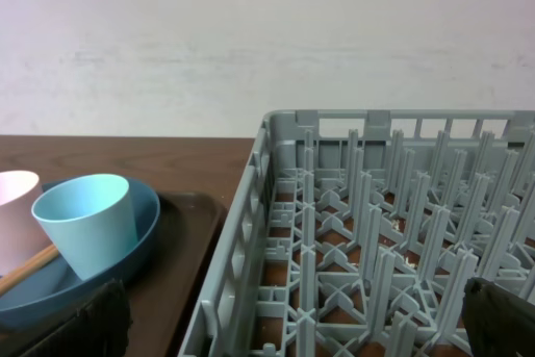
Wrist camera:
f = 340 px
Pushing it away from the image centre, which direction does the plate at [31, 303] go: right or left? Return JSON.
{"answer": "left"}
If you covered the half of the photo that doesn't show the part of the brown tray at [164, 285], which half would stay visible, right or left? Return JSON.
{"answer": "left"}
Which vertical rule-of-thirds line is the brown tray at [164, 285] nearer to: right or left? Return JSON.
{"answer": "left"}
